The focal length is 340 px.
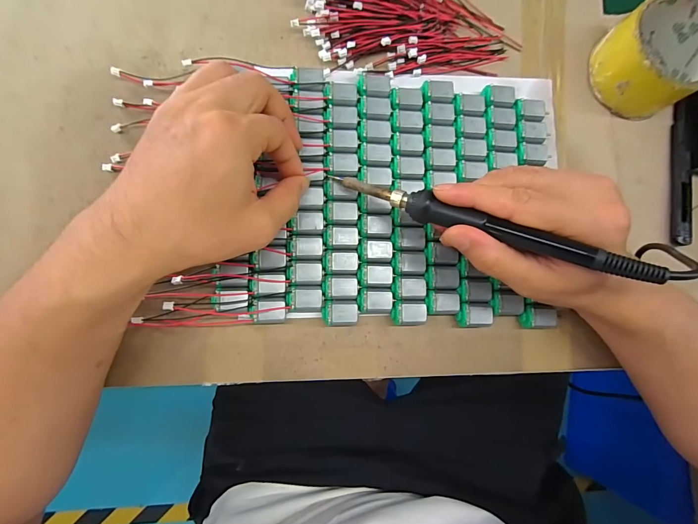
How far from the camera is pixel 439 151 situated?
0.909 feet

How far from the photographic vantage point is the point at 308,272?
0.258 m

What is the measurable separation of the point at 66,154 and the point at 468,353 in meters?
0.352

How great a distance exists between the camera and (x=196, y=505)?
432 mm

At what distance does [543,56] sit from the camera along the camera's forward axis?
12.21 inches

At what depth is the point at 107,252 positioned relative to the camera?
0.560 ft

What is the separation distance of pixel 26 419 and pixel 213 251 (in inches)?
5.46

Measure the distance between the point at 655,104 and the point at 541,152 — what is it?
10.7 cm

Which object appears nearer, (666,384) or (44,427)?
(44,427)

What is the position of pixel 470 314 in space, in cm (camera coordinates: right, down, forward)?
(9.6, 4.2, 26.8)

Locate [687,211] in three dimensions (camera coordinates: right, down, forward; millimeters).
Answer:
(301, -45, 302)

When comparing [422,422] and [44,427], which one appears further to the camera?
[422,422]

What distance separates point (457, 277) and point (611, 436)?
1.052 m

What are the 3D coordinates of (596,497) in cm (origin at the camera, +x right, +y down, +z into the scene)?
(73.5, 70.1, 101.0)

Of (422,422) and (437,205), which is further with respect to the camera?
(422,422)

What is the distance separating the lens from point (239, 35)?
283 mm

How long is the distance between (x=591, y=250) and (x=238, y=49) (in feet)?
0.976

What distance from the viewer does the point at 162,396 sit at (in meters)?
0.445

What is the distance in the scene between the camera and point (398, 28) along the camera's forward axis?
28.4 centimetres

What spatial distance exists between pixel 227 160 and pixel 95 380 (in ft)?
0.543

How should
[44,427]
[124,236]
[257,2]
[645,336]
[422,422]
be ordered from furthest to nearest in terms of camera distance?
[422,422]
[257,2]
[645,336]
[44,427]
[124,236]

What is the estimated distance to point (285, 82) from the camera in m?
0.267

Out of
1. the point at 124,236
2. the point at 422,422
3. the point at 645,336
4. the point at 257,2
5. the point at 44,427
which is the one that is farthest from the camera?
the point at 422,422
